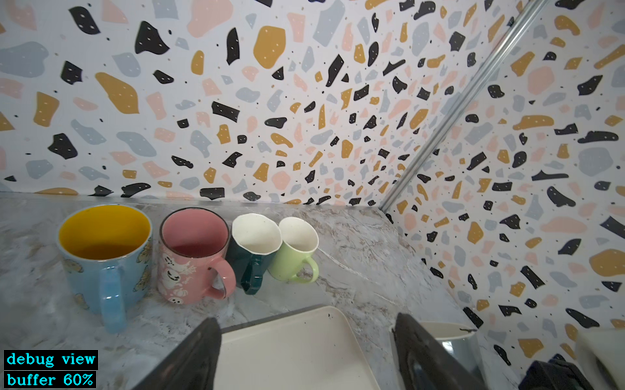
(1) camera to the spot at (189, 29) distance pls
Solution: 0.334 m
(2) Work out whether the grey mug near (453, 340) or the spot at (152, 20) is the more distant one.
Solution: the spot at (152, 20)
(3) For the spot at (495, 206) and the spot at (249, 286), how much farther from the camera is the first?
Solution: 0.326 m
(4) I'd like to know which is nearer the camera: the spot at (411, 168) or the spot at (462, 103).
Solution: the spot at (462, 103)
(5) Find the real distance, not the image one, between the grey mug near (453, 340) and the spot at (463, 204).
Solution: 0.654 m
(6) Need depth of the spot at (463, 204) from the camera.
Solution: 0.708 m
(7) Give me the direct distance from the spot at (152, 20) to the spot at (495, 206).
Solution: 0.879 m
